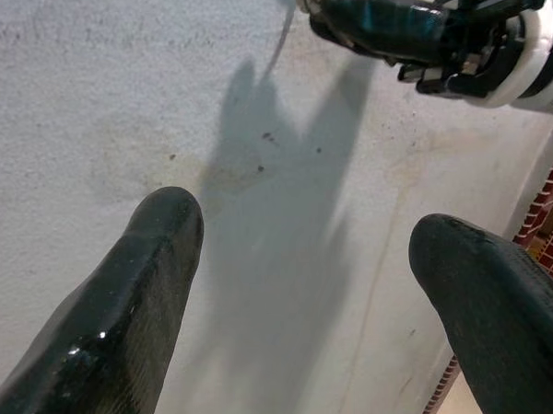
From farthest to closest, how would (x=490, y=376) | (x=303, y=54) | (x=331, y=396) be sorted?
1. (x=331, y=396)
2. (x=303, y=54)
3. (x=490, y=376)

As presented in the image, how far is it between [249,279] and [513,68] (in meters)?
0.247

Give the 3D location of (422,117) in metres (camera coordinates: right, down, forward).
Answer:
(0.139, -0.086, 0.350)

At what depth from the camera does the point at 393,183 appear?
1.236ft

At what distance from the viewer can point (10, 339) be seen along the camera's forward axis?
23.6 centimetres

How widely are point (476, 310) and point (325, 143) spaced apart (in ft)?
0.782

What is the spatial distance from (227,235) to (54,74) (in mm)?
157

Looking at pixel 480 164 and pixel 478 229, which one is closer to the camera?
pixel 478 229

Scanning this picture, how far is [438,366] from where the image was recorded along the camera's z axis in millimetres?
797

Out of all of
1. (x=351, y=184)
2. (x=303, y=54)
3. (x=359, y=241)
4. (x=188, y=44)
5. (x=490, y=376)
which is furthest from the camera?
(x=359, y=241)

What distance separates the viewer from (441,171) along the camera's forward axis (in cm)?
41.5

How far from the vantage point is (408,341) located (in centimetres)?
61.6

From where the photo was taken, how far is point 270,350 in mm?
404

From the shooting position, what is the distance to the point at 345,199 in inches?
13.72

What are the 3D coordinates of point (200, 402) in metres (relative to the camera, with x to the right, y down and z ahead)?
(-0.078, 0.199, 0.379)

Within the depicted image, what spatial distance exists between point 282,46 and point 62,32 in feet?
0.408

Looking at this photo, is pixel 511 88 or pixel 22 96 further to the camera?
pixel 511 88

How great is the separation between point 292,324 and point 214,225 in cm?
18.0

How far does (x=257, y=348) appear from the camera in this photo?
15.29 inches

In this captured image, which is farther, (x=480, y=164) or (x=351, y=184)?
(x=480, y=164)

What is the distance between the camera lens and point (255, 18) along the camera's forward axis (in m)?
0.219

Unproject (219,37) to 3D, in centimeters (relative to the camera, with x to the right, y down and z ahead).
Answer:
(-3.3, -9.9, 21.3)

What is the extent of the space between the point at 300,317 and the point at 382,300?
14.5cm
